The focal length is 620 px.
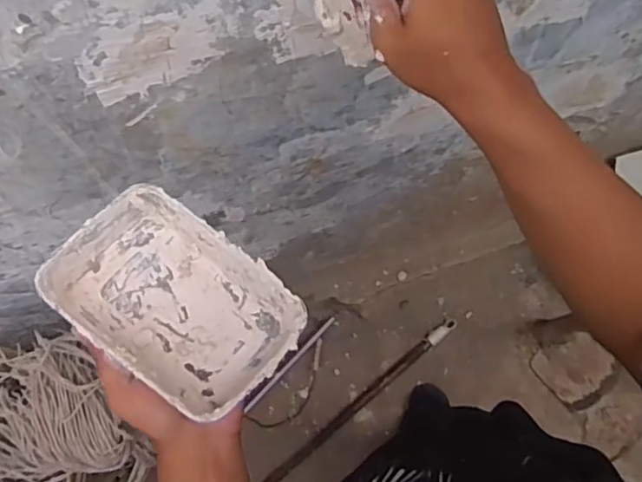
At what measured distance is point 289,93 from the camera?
66.2 cm

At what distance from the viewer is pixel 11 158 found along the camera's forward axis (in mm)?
593

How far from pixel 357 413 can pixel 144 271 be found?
3.815 feet

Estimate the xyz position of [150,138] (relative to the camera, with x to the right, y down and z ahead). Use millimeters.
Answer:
(-177, -107, 646)

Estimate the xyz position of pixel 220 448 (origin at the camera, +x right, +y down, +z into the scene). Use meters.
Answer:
(-0.073, 0.151, 0.453)

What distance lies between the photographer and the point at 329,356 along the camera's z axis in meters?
1.566

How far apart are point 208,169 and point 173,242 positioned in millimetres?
268

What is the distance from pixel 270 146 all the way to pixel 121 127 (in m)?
0.194

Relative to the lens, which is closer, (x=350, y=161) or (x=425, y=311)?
(x=350, y=161)

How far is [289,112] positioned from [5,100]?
11.41 inches

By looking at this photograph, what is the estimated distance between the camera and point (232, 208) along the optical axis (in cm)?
87.3

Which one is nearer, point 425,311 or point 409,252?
point 409,252

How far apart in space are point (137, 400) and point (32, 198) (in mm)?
343

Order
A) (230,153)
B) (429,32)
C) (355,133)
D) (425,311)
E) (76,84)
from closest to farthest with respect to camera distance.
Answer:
(429,32) < (76,84) < (230,153) < (355,133) < (425,311)

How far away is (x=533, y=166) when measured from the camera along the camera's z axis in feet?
1.361

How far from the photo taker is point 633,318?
0.430m

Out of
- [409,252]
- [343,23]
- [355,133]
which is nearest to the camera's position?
[343,23]

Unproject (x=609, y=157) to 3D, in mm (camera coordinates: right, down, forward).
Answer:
(589, -171, 1270)

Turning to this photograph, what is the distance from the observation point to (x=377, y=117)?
2.540 ft

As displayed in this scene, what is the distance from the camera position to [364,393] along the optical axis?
61.33 inches

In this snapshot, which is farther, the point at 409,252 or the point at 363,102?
the point at 409,252

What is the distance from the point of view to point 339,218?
1056 millimetres

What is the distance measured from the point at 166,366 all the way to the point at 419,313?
1.194 meters
